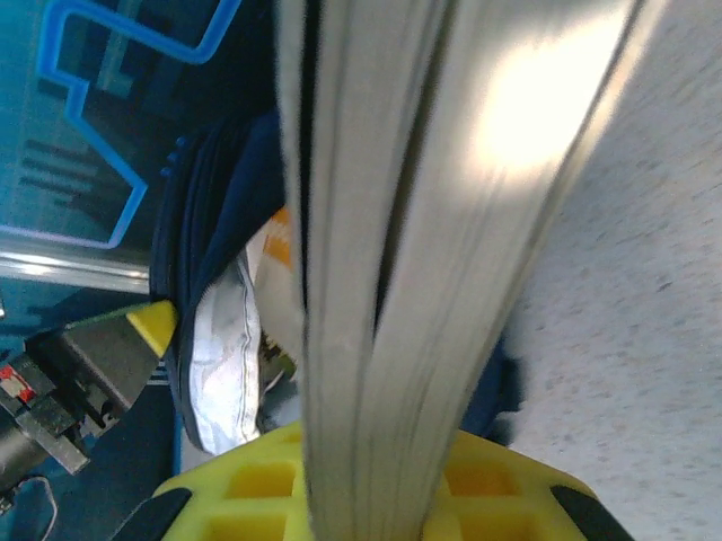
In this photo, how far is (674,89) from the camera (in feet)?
0.802

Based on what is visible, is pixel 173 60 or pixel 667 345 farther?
pixel 173 60

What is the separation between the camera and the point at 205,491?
0.062 m

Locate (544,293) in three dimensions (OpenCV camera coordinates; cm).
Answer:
(11.8, 1.2, 28.6)

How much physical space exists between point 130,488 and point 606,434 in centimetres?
79.7

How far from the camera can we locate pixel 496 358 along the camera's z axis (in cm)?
29.6

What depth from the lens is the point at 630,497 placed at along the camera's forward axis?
0.230 meters

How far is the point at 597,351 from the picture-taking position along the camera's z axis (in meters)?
0.255

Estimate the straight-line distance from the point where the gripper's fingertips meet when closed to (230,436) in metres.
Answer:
0.214

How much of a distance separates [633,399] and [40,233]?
2.882ft

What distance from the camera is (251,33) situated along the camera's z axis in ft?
1.570

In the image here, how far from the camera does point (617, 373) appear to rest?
24.4cm

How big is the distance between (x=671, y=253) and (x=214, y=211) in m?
0.266

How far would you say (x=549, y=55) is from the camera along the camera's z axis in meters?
0.044

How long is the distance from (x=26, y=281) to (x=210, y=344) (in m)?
0.727

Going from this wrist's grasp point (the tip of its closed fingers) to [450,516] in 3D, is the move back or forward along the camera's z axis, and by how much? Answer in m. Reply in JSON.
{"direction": "back", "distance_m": 0.037}

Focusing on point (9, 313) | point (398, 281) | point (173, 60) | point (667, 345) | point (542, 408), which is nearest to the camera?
point (398, 281)

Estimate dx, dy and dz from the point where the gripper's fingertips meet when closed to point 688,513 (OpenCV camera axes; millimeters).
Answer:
(155, 80, 117)

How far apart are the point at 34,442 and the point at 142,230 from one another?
61.7cm

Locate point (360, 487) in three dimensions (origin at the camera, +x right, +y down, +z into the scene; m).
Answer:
(0.000, 0.028, 0.057)

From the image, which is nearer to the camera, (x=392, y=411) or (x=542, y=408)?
(x=392, y=411)

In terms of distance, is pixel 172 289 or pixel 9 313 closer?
pixel 172 289

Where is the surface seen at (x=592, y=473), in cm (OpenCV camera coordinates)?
(12.9, 11.2, 24.6)

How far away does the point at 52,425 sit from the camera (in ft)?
0.736

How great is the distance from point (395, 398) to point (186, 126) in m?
0.618

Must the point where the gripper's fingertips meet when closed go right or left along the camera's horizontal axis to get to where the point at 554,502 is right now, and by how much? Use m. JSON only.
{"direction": "right", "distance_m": 0.024}

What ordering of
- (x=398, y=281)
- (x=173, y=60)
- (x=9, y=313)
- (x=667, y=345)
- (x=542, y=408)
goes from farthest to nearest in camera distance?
1. (x=9, y=313)
2. (x=173, y=60)
3. (x=542, y=408)
4. (x=667, y=345)
5. (x=398, y=281)
